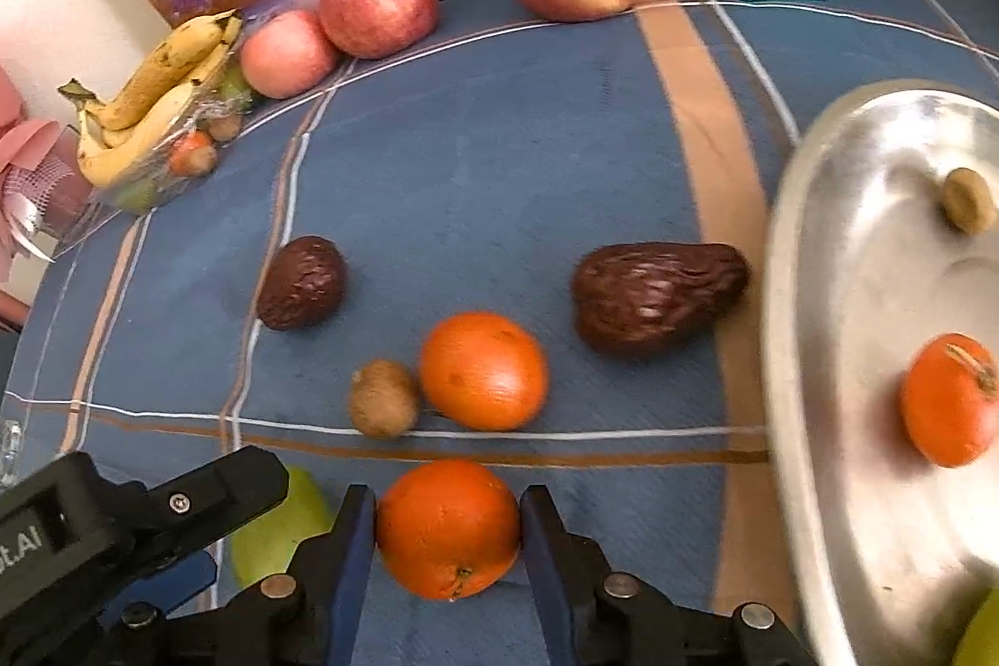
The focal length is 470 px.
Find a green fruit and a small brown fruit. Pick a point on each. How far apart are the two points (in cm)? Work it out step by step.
Green fruit: pixel (264, 544), depth ≈ 13.3 cm
Small brown fruit: pixel (383, 406), depth ≈ 14.5 cm
Gap in the image plane ≈ 5.7 cm
Depth gap = 14.5 - 13.3 = 1.2 cm
Distance = √(gap in the image plane² + depth gap²) = √(5.7² + 1.2²) = 5.8 cm
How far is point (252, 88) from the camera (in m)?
0.29
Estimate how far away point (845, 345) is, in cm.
10.0
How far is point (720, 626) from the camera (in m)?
0.07
